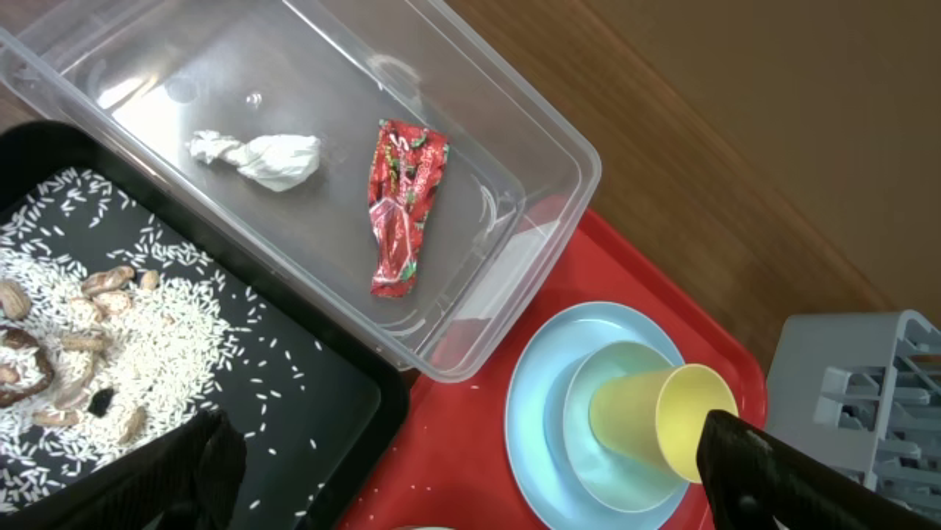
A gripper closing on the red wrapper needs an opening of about 4.1 centimeters.
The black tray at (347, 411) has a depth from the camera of 31.9 centimeters.
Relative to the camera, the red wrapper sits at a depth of 35.8 centimeters.
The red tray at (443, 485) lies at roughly 33.3 centimeters from the camera.
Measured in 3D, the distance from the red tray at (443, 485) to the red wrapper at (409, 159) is 23.6 centimeters.
